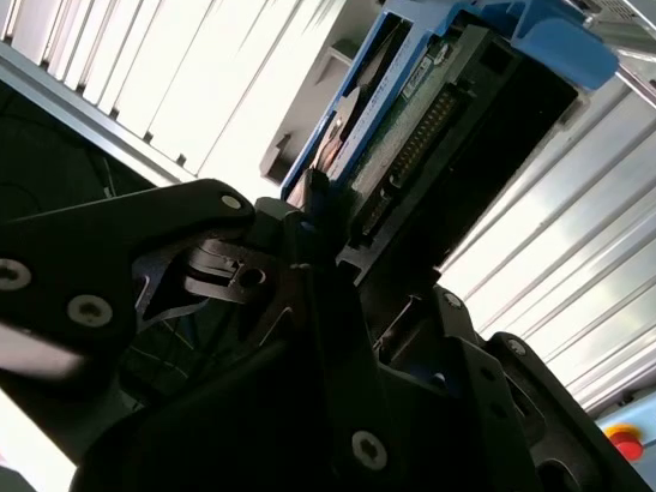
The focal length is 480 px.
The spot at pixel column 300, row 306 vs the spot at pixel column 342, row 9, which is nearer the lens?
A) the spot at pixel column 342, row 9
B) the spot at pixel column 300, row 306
B
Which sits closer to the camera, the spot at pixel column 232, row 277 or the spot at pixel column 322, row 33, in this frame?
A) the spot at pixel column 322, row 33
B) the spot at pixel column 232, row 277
B
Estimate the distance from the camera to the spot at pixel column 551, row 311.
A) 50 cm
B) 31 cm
A
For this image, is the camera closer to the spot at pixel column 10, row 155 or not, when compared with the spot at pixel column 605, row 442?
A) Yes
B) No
B
